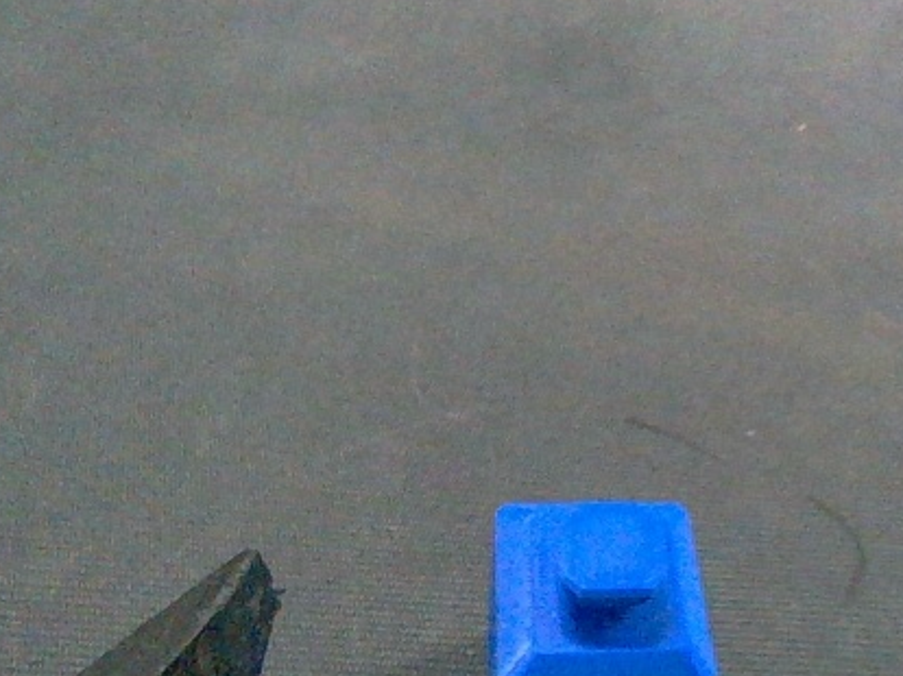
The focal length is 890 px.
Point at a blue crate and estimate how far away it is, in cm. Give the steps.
Location: (605, 672)
Opposite edges: (491, 648), (712, 648)
Span in pixels = 712 - 491 = 221 px
Physical span ≈ 4.5 cm
Depth = focal length · physical span / span in pixels = 890 · 4.5 / 221 = 18.1 cm
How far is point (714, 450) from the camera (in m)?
0.311
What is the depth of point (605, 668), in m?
0.174
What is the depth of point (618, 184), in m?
0.422
